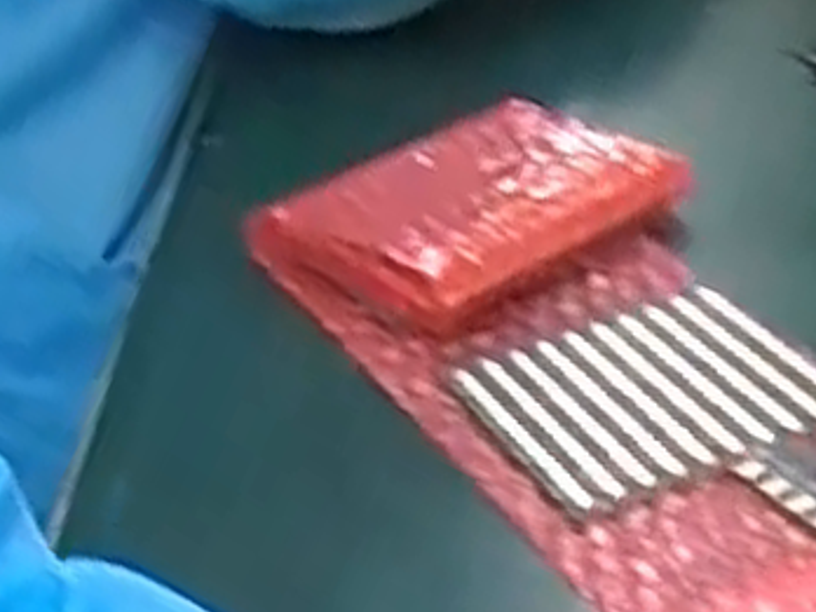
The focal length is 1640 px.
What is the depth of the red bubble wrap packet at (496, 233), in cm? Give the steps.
Opposite edges: (248, 241), (688, 166)
Real span: about 16.6 cm
Span in the image = sqrt((688 - 248)^2 + (241 - 166)^2) = 446 px
Depth = focal length * real span / span in the image = 1640 * 16.6 / 446 = 61.0 cm
